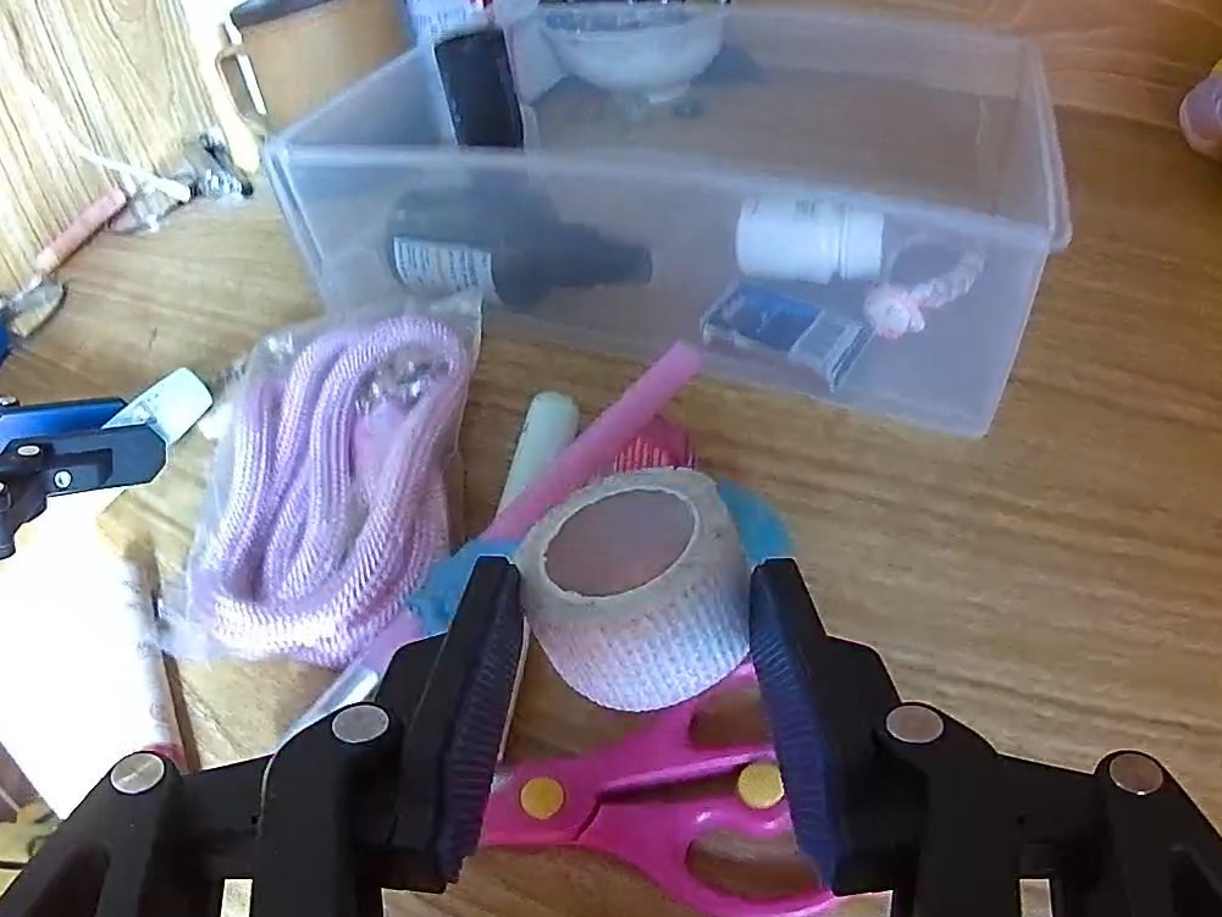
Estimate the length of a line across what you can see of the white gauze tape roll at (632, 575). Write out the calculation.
Real size ~ 4.0 cm
Edges: (604, 478), (669, 705)
Size in the image = sqrt((669 - 604)**2 + (705 - 478)**2) = 236 px
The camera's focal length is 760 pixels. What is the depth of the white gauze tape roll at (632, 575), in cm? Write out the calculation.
Depth = focal length * real size / size in the image = 760 * 4.0 / 236 = 12.9 cm
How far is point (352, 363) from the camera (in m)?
0.22
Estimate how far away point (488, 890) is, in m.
0.13
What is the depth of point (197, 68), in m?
0.45
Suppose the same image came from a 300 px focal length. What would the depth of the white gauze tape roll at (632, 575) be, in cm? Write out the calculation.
Depth = focal length * real size / size in the image = 300 * 4.0 / 236 = 5.1 cm
